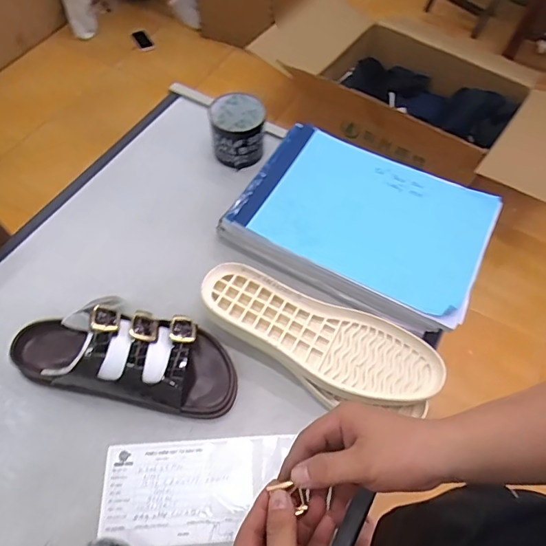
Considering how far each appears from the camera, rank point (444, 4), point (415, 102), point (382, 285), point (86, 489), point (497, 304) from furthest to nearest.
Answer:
1. point (444, 4)
2. point (415, 102)
3. point (497, 304)
4. point (382, 285)
5. point (86, 489)

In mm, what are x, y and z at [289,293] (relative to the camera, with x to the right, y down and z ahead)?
(19, 25, 525)

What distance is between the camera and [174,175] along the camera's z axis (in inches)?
26.18

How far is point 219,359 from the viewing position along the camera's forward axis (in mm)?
510

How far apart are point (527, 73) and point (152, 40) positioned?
1.574m

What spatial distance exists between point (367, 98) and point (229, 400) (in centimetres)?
96.4

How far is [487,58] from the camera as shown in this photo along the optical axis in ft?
5.413

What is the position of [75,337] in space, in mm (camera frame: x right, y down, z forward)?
(-226, 74, 512)

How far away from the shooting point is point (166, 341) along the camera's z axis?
0.480 meters

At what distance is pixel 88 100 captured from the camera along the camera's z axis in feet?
6.086

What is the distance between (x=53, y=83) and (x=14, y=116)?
31.8cm

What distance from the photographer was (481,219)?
1.911ft

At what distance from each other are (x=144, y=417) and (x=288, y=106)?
1.610 meters

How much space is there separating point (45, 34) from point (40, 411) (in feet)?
6.142

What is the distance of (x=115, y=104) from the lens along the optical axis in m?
1.862

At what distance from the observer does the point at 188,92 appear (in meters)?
0.740

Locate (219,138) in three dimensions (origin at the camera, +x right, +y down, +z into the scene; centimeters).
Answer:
(-7.6, -19.2, 63.9)

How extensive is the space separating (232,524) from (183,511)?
1.99 inches

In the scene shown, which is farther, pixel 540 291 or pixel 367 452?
pixel 540 291

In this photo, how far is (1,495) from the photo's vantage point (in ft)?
1.455

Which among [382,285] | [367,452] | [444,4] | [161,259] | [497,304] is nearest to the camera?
[367,452]

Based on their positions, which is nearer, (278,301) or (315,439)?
(315,439)

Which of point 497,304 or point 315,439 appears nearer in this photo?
point 315,439
